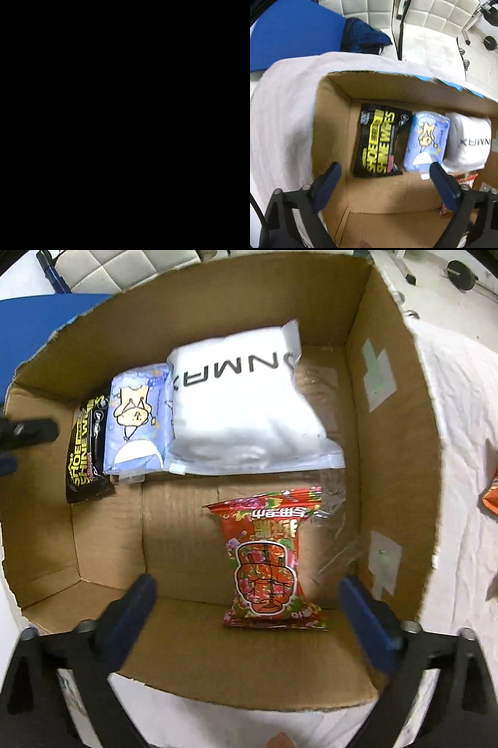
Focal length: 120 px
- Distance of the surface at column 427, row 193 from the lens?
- 202mm
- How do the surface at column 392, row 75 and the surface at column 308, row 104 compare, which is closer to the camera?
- the surface at column 392, row 75
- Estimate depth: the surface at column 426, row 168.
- 171mm
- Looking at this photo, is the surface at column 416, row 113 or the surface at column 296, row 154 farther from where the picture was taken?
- the surface at column 296, row 154
